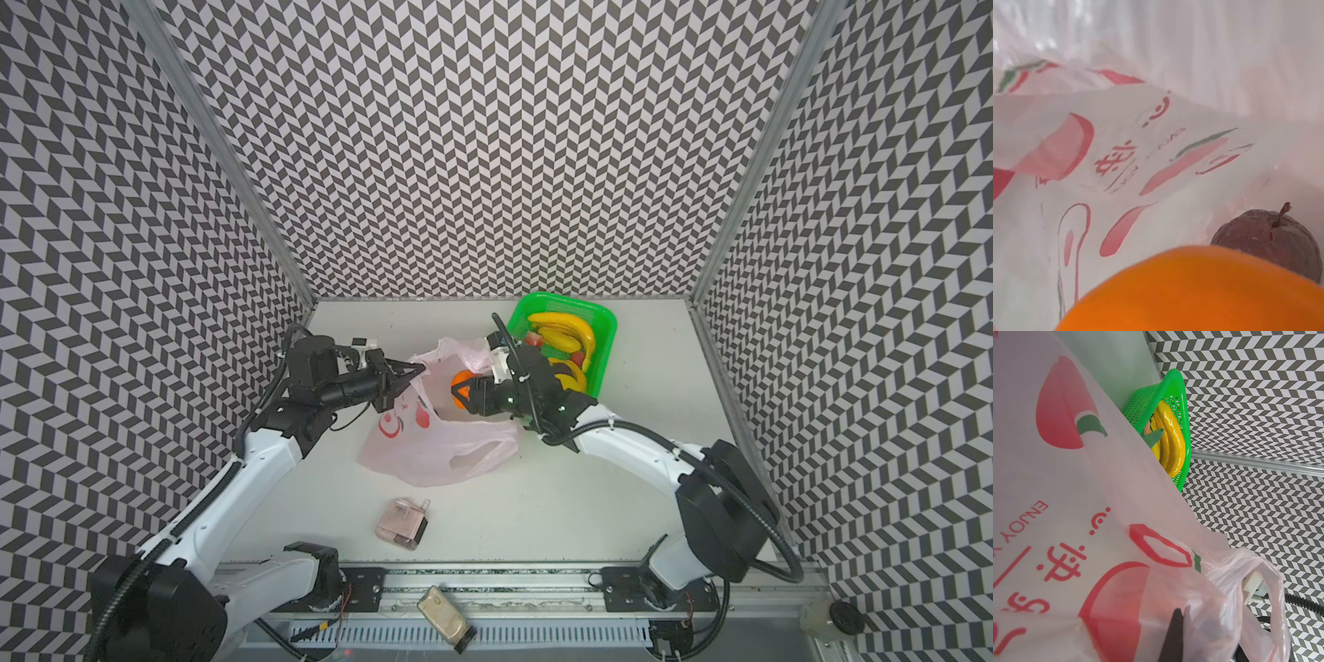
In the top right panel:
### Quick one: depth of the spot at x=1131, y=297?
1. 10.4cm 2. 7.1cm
2.

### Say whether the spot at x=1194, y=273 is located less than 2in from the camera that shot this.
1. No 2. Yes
1.

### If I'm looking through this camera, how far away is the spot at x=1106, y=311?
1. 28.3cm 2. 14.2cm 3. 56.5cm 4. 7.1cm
4.

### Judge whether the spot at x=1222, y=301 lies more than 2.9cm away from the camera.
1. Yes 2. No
1.

